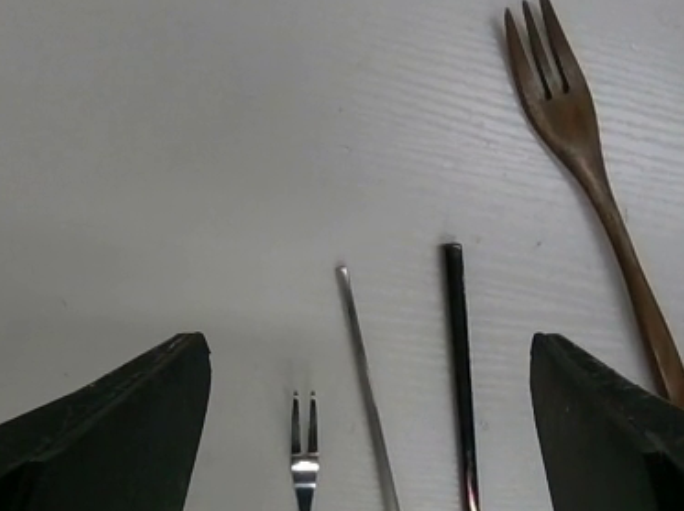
If a divider were set up midway between the dark chopstick at (453,255) and the small fork at (303,460), which compartment would the dark chopstick at (453,255) end up in, from the camera's view: left or right?

right

If you guide a person facing the camera toward the wooden fork at (552,86) by clock directions, with 12 straight ahead, is it closer to 9 o'clock or 3 o'clock?

9 o'clock

Suppose a calibration error shifted a marker from the small fork at (303,460) to the wooden fork at (552,86). In which direction is the shift, left or right?

right

